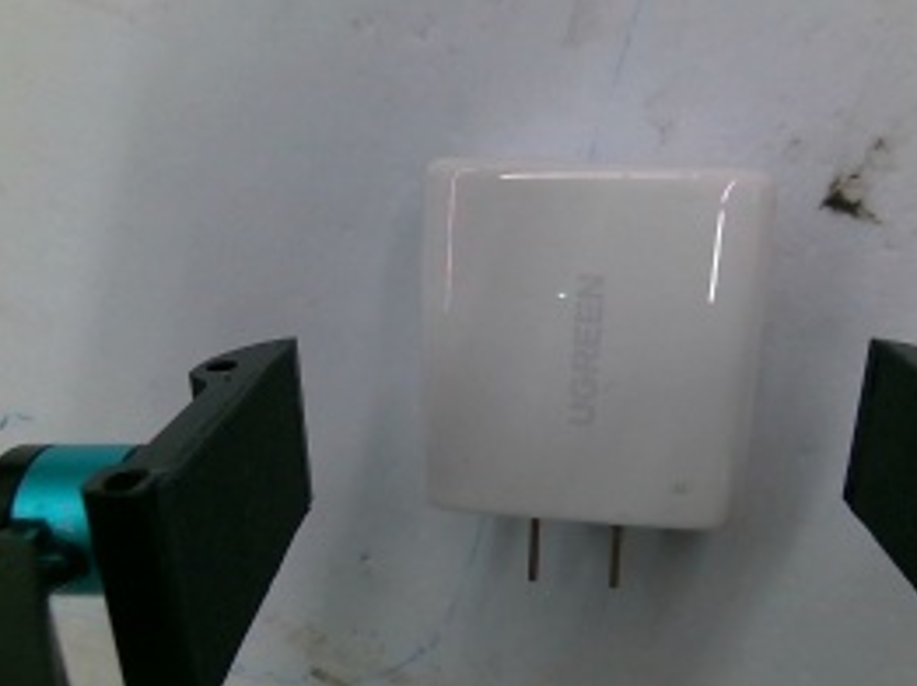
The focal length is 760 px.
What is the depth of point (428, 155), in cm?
12.3
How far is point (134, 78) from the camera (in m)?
0.125
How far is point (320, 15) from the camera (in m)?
0.120
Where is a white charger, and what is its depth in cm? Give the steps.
Location: (596, 264)
Endpoints: (587, 518), (600, 169)
Apparent size = sqrt((600 - 587)^2 + (518 - 169)^2) = 349 px
Actual size: about 4.9 cm
Depth = focal length * actual size / apparent size = 760 * 4.9 / 349 = 10.7 cm
